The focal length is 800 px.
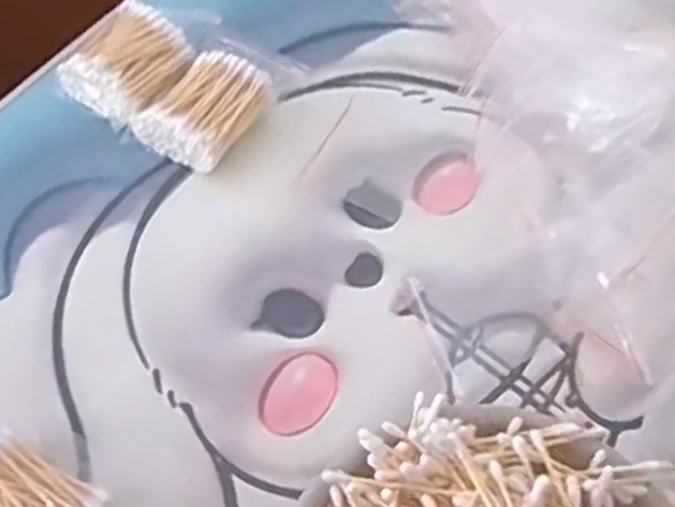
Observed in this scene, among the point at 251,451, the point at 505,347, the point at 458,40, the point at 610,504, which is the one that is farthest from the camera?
the point at 458,40

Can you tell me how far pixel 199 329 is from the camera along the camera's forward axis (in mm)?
453

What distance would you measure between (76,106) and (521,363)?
31.6 cm

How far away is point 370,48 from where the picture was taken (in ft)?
1.94

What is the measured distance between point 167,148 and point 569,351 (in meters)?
0.28

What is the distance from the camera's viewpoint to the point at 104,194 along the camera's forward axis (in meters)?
0.50

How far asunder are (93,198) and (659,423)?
35.6 cm

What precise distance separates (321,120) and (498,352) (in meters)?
0.20

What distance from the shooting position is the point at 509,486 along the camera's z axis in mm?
335

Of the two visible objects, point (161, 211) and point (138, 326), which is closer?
point (138, 326)

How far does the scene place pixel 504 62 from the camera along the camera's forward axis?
55.7cm

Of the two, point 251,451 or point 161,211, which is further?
point 161,211

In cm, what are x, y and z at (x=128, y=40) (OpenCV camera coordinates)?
(-13.3, -13.2, 53.1)

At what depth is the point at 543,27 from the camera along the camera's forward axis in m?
0.56

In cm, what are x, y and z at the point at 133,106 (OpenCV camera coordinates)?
(-12.7, -8.8, 51.5)

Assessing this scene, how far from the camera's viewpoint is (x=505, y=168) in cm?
51.8

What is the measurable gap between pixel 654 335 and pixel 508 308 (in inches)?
3.23

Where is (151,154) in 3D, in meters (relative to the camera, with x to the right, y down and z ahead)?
(-0.116, -0.059, 0.511)

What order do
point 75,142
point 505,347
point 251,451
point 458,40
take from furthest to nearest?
point 458,40 → point 75,142 → point 505,347 → point 251,451

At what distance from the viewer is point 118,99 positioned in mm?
515

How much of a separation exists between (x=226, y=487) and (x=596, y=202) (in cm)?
27.4

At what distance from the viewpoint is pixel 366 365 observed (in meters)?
0.45
